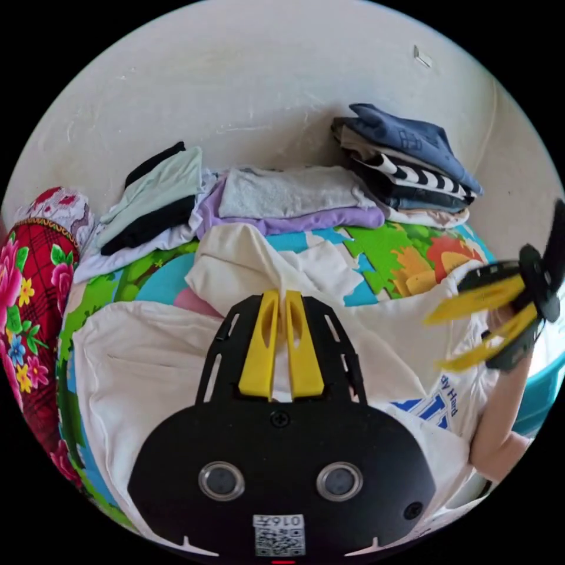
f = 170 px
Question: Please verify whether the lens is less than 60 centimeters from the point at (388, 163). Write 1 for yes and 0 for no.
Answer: 1

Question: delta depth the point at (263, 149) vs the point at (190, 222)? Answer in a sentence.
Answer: Relative to the camera, the point at (263, 149) is deeper than the point at (190, 222) by 16.6 centimeters.

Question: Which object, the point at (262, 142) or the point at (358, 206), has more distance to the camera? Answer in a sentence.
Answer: Measured from the camera, the farther of the point at (262, 142) and the point at (358, 206) is the point at (262, 142).

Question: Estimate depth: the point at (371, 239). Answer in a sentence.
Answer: The point at (371, 239) sits 31.8 centimeters from the camera.

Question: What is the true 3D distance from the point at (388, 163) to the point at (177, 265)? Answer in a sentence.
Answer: The distance from the point at (388, 163) to the point at (177, 265) is 46.4 centimeters.

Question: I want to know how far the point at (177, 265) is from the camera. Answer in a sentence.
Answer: The point at (177, 265) sits 26.8 centimeters from the camera.

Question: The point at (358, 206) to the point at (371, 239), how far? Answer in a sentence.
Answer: The real-world distance between the point at (358, 206) and the point at (371, 239) is approximately 7.5 centimeters.

